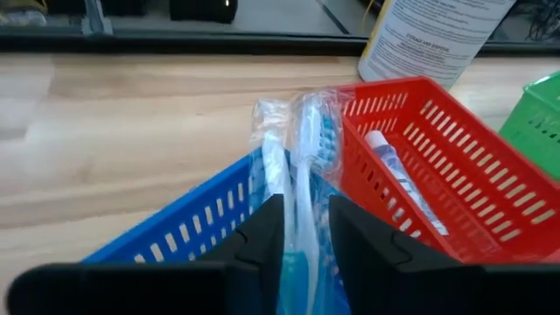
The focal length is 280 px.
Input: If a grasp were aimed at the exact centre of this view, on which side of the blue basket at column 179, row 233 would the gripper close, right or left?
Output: right
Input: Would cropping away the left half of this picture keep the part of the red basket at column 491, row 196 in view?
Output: yes
